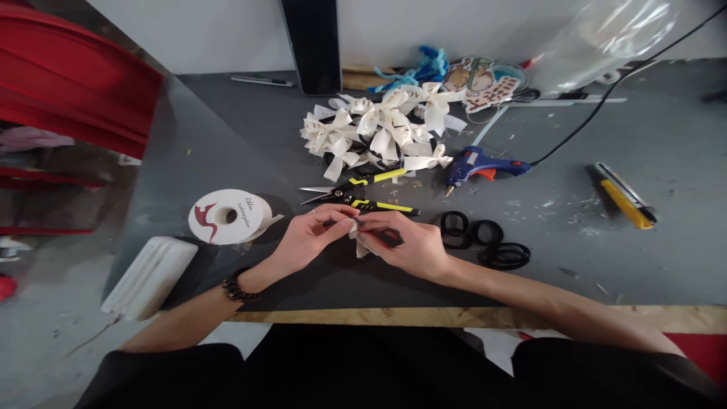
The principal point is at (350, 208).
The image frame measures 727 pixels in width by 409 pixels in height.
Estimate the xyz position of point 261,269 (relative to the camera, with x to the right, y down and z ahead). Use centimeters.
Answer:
(-11.3, 10.3, 22.9)

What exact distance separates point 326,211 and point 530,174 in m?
0.364

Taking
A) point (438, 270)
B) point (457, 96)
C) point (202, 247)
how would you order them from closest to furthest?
point (438, 270) → point (457, 96) → point (202, 247)

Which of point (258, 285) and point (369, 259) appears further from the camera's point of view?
point (369, 259)

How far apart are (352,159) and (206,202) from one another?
0.825 feet

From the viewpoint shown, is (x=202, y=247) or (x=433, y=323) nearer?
(x=433, y=323)

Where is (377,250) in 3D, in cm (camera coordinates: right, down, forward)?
(3.6, 7.2, 23.3)

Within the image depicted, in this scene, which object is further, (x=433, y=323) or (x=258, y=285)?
(x=433, y=323)

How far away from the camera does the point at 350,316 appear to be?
276 mm

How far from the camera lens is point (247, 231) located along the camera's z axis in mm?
277

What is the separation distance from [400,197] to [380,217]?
11.4cm

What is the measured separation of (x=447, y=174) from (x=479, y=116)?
173 mm

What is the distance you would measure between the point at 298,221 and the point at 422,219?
0.200 meters

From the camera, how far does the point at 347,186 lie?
30.4cm

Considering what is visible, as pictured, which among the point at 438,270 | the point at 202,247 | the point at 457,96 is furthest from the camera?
the point at 202,247

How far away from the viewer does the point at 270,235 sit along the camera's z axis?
0.989ft

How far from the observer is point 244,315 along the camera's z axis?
0.283 meters

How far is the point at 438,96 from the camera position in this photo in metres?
0.274

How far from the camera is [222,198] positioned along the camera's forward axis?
0.288m

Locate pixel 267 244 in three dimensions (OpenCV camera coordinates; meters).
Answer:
(-0.138, 0.079, 0.301)

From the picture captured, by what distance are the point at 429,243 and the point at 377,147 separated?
19.1 centimetres

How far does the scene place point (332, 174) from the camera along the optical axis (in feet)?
1.021

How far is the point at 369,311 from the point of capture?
0.277 m
